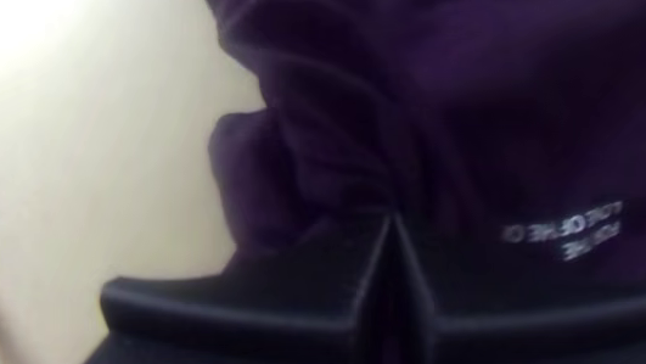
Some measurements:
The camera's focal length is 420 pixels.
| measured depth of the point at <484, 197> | 0.148 m. |
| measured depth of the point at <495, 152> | 0.150 m. |
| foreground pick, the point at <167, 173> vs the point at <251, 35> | The point at <251, 35>. |
